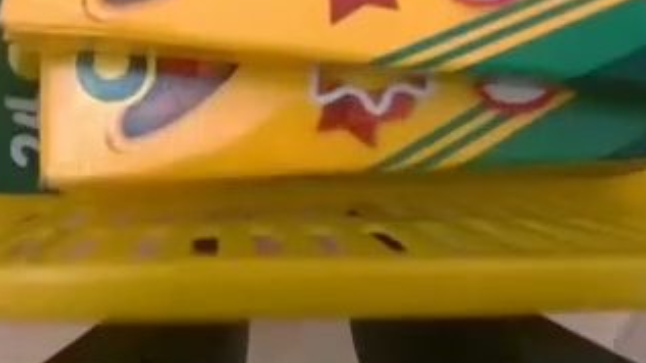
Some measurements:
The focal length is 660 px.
When you look at this photo, can you tell me which of the two, the spot at pixel (477, 335) or the spot at pixel (306, 102), is positioned farther away from the camera that took it?
Answer:
the spot at pixel (306, 102)
When you look at this photo, can you tell me which of the two, the spot at pixel (543, 47) or the spot at pixel (137, 329), is positioned farther away from the camera that took it?
Answer:
the spot at pixel (543, 47)
When you look at this photo, can you tell me which of the two, the spot at pixel (188, 304) or the spot at pixel (68, 153), is positioned farther away from the camera that took it?
Answer:
the spot at pixel (68, 153)
distance the spot at pixel (137, 329) and the spot at pixel (68, 153)
Answer:
3.8 centimetres
Compute the norm of the vector from the spot at pixel (543, 47) to the spot at pixel (306, 102).
Answer:
3.6 centimetres
From this vantage point, how far off is the spot at pixel (604, 109)?
Answer:
11.0 centimetres
What distance separates the spot at pixel (188, 304) from the spot at pixel (604, 109)?
Answer:
7.9 centimetres
